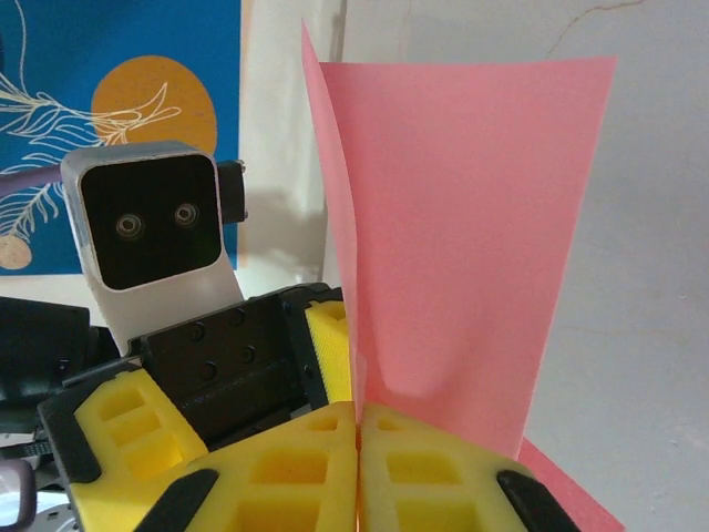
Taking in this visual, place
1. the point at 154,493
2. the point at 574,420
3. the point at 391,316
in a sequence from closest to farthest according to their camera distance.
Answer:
the point at 154,493 < the point at 391,316 < the point at 574,420

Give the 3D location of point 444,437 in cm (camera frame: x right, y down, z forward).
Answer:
(1.6, 2.9, 7.4)

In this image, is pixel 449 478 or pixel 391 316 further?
pixel 391 316

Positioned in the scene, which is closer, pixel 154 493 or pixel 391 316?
pixel 154 493

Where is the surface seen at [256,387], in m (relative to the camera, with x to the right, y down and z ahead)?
(-0.036, 0.046, 0.165)

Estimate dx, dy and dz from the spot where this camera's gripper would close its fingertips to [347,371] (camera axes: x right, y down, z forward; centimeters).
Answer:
(-0.3, 0.1, 4.7)

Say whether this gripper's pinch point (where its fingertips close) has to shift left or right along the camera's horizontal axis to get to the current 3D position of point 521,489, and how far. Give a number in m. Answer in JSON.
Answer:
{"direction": "right", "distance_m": 0.022}

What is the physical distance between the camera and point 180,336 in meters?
0.150

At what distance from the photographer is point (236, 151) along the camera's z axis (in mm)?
646

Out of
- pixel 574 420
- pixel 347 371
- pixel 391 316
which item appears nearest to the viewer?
pixel 391 316

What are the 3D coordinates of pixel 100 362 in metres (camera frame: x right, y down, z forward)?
(-0.123, 0.047, 0.211)

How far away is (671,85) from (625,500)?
19.5 centimetres

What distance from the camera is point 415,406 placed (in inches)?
4.54

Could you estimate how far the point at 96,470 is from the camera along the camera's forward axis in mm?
93

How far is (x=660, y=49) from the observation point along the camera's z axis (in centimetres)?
19.0

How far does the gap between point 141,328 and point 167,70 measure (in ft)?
1.760

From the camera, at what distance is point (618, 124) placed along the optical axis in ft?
0.689

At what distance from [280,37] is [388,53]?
235mm

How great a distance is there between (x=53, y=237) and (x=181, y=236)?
21.66 inches

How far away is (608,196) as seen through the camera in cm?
21.6

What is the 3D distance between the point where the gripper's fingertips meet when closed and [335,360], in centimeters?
5.4

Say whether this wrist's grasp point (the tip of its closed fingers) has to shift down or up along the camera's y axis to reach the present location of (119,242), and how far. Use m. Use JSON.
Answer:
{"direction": "up", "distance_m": 0.041}

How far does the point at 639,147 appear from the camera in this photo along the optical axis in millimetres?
201

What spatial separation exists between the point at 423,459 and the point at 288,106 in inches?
25.47

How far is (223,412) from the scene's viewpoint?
0.157 m

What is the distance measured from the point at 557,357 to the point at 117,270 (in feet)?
0.749

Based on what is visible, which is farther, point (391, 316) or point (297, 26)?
point (297, 26)
